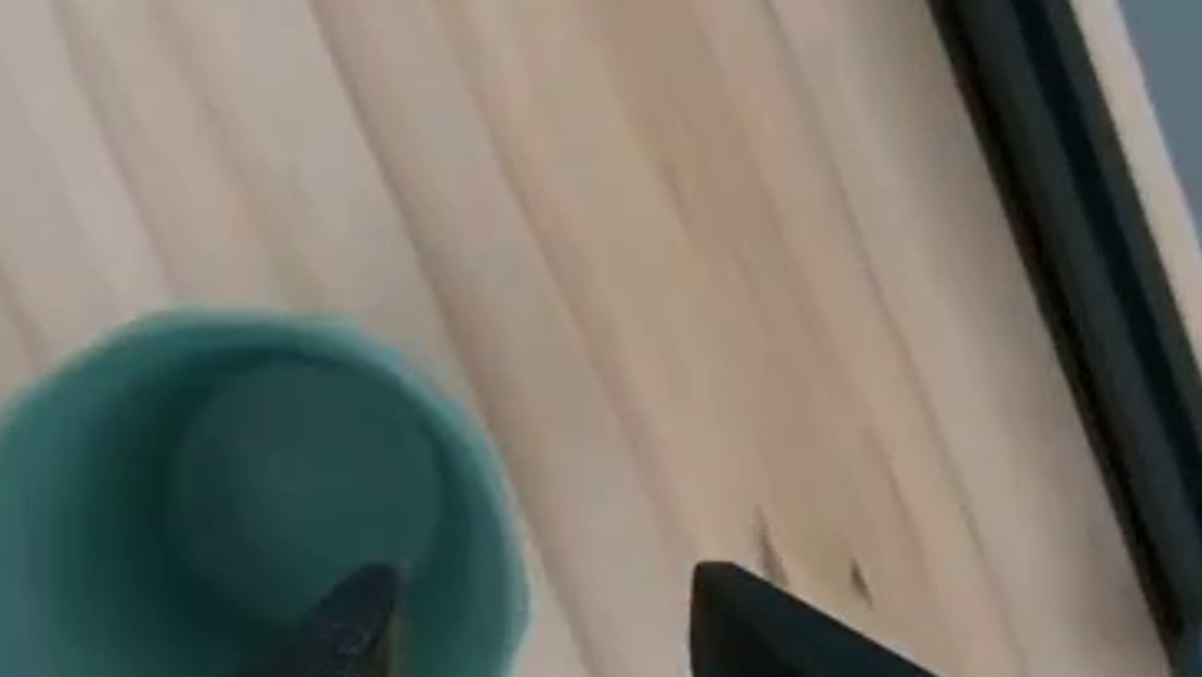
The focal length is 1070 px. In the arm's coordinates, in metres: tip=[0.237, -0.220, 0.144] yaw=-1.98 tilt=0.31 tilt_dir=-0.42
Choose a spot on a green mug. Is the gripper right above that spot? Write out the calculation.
Green mug: pixel (236, 460)
Where the gripper would land: (498, 459)
Gap right in the picture ≈ -0.064 m
Gap up in the picture ≈ -0.001 m
Picture right, in the arm's axes = (cos(yaw), sin(yaw)) = (cos(-1.98), sin(-1.98)) = (-0.398, -0.917)
Picture up, in the arm's axes = (-sin(yaw), cos(yaw)) = (0.917, -0.398)
Move = gap right × picture right + gap up × picture up = -0.064 × (-0.398, -0.917) + (-0.001) × (0.917, -0.398) = (0.025, 0.059) m
New position = tip + move = (0.237, -0.220) + (0.025, 0.059) = (0.262, -0.161) m
Length of the move = √(0.025² + 0.059²) = 0.064 m
Lined up (within 0.02 m)? 0.064 ≥ 0.02, so no
